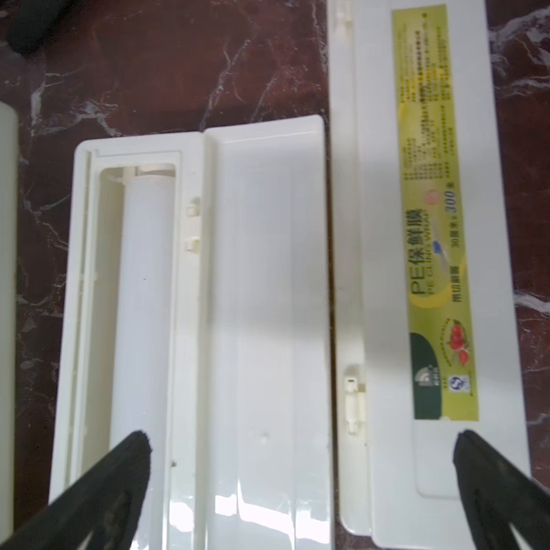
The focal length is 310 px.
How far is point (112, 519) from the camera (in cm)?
8.1
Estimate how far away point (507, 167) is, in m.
0.251
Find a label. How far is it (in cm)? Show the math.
Location: (440, 323)
Edge pixels: (402, 216), (464, 212)
Size in the image = √((464 - 402)² + (216 - 212)²) = 62 px
Real size ≈ 3.2 cm
Depth = focal length · real size / size in the image = 310 · 3.2 / 62 = 16.0 cm
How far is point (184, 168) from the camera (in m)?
0.189
